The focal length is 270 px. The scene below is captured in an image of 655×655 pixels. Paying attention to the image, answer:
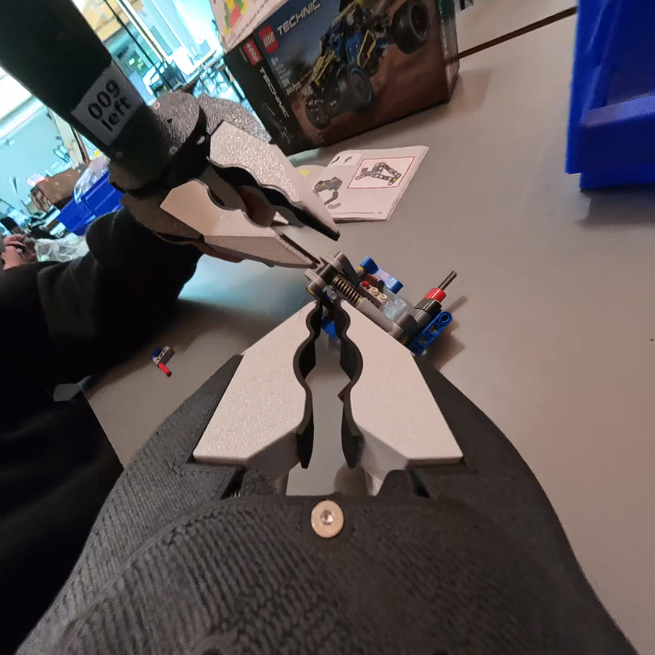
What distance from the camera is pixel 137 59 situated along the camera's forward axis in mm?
3690

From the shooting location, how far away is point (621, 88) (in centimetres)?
19.6

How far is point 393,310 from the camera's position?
0.448 feet

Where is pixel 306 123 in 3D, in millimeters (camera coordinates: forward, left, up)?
(381, 30, 283)

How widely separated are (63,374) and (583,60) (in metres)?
0.504

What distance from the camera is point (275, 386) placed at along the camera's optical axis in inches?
3.23

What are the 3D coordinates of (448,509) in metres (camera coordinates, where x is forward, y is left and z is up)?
(0.051, -0.022, -0.034)

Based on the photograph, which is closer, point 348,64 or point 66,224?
point 348,64

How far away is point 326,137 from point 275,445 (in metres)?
0.437

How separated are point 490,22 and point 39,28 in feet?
1.620

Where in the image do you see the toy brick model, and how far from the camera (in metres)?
(375, 300), 0.144 metres

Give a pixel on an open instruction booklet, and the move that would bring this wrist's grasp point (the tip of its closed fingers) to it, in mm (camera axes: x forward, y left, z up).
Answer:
[368,180], offset (136, -44, 140)

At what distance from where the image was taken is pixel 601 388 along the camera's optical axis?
0.118 m

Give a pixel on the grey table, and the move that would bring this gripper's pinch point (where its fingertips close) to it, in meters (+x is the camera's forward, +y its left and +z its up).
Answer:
(532, 354), offset (-0.015, -0.103, -0.028)

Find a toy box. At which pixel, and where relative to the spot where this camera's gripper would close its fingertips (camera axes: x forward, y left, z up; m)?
(339, 71), offset (0.161, -0.014, 0.278)

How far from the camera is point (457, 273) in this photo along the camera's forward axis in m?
0.173

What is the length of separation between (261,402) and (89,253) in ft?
1.087

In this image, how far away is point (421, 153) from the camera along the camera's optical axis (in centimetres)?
27.5

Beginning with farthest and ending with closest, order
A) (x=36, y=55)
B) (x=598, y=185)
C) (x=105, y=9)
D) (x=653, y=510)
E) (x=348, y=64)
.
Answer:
1. (x=105, y=9)
2. (x=348, y=64)
3. (x=598, y=185)
4. (x=36, y=55)
5. (x=653, y=510)

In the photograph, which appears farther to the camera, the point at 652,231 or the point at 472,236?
the point at 472,236

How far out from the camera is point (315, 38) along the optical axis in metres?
0.298
